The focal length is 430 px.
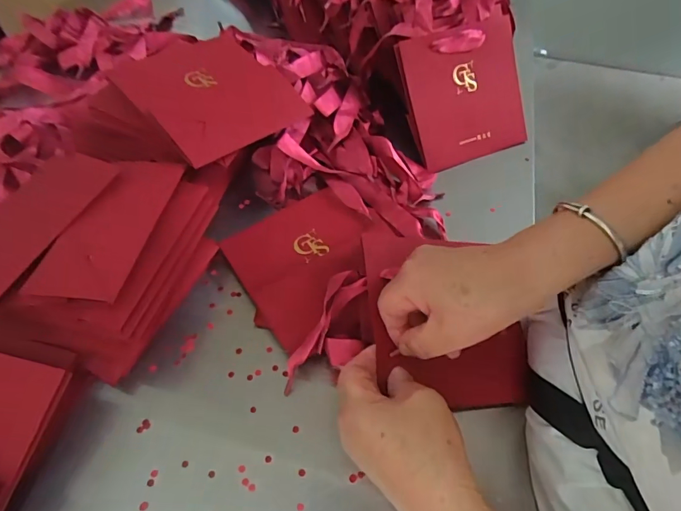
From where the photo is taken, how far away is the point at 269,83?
0.435 meters

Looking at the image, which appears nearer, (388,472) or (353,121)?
(388,472)

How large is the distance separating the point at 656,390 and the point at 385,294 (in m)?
0.162

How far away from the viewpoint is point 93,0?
780 mm

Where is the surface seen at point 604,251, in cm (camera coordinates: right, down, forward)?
(16.4, -0.3, 26.6)

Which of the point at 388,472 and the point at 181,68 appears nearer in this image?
the point at 388,472

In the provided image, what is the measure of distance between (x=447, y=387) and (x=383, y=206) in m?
0.186

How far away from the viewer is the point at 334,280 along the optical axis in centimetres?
35.5

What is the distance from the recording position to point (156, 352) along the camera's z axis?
0.356 meters

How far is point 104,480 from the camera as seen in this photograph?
1.002 feet

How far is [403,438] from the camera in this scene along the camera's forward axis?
245 millimetres

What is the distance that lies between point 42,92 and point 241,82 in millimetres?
282

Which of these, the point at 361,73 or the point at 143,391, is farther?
the point at 361,73

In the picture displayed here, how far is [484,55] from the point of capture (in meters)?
0.476

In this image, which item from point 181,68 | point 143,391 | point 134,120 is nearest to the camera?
point 143,391

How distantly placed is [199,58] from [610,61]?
2.215 meters

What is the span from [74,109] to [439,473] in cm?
51.1

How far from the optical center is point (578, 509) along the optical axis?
0.261 m

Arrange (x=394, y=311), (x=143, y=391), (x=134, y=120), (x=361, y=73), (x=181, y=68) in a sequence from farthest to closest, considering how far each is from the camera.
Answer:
1. (x=361, y=73)
2. (x=181, y=68)
3. (x=134, y=120)
4. (x=143, y=391)
5. (x=394, y=311)

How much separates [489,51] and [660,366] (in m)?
0.381

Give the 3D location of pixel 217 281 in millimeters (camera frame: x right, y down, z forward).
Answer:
(-114, 24, 399)

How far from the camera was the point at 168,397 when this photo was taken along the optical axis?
33.9 cm

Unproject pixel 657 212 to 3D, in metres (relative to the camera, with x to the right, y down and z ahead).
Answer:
(0.193, -0.026, 0.261)
